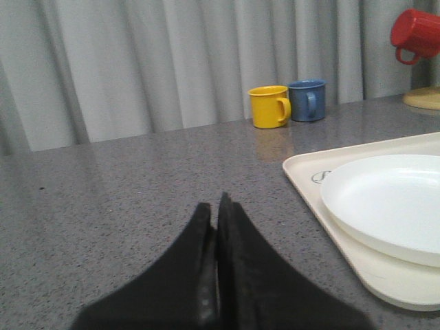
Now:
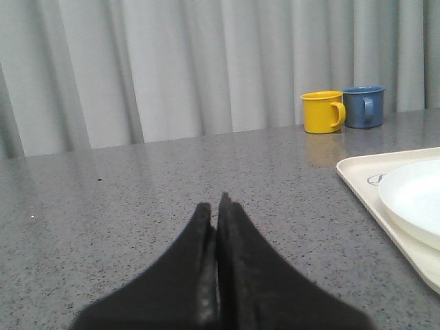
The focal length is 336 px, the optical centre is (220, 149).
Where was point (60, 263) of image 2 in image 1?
[0, 290]
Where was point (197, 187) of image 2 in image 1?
[147, 192]
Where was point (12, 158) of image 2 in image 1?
out of view
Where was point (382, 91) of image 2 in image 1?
[324, 86]
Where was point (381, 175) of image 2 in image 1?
[324, 172]
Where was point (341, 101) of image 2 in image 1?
[286, 96]
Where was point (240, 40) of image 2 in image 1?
[186, 34]
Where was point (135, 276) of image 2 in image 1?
[82, 300]
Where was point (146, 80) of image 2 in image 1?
[87, 77]
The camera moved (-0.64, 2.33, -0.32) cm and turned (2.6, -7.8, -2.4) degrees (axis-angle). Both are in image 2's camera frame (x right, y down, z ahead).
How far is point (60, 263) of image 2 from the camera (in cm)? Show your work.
Match in image 1: (0, 290)
Lens distortion: small
With the camera's turn undone = (0, 290) rotated by (-2.6, 7.8, 2.4) degrees = (52, 289)
Disparity in y = 289 - 263 = 26 px
Pixels from centre = 289 - 149 = 140 px
Depth = (focal length * move down - pixels from centre * move ahead) / disparity = (336 * 2.33 - 140 * (-0.32)) / 26 = (782.88 - (-44.8)) / 26 = 827.68 / 26 = 31.8 cm
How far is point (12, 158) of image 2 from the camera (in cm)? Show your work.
Match in image 1: out of view, so can't triangulate
Depth ≈ 75.5 cm
